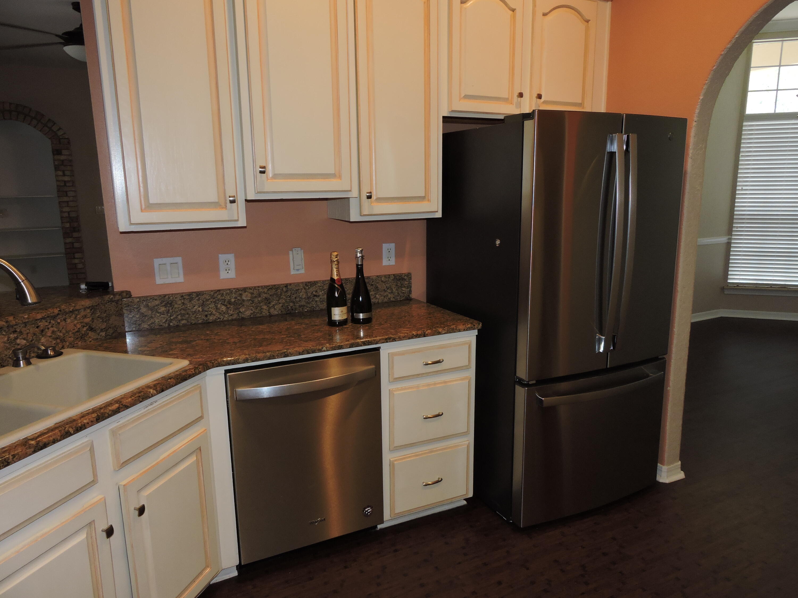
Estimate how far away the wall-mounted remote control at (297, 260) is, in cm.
265.7
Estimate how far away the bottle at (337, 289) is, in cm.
240.0
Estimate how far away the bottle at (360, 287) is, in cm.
242.6
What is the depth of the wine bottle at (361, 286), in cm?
242.6
